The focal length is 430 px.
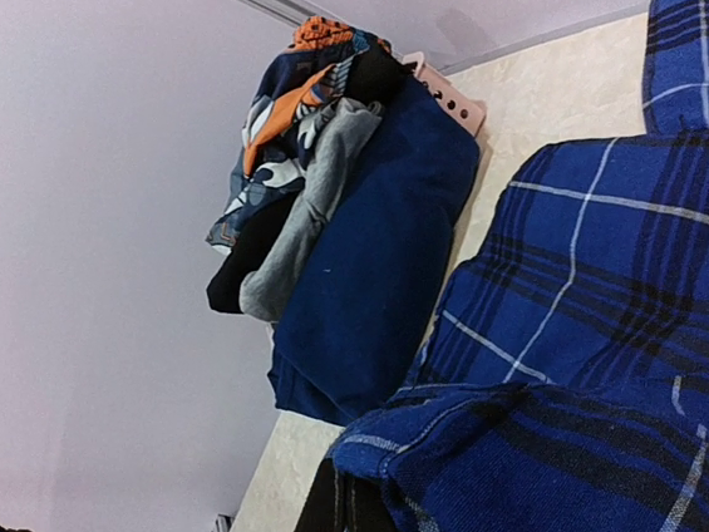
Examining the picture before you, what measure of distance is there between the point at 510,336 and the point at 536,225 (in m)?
0.071

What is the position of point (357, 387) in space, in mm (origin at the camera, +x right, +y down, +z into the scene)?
(2, 94, 324)

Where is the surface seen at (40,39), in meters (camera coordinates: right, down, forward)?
(-0.386, -0.279, 0.377)

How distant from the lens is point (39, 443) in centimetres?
45.5

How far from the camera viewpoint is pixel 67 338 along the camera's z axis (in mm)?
456

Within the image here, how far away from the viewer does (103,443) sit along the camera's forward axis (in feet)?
1.620

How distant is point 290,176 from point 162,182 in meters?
0.233

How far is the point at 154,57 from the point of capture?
44.3cm

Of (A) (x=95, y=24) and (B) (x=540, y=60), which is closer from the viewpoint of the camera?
(B) (x=540, y=60)

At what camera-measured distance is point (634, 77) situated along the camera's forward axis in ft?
0.726

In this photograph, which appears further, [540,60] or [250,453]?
[250,453]

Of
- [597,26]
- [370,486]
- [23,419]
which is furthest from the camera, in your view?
[23,419]

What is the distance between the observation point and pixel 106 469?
0.500 m

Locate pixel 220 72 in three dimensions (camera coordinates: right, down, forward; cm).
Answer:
(-16.7, -24.2, 48.0)

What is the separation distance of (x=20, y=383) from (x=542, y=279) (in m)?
0.609

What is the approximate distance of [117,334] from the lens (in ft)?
1.584

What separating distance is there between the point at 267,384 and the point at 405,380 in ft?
1.017

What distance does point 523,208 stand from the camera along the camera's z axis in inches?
10.32

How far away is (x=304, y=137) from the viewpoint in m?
0.305

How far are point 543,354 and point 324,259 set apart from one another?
181mm

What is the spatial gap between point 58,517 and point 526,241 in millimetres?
734

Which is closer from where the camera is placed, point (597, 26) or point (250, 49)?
point (597, 26)

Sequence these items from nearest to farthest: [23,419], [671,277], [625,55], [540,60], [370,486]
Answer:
[370,486] → [671,277] → [625,55] → [540,60] → [23,419]
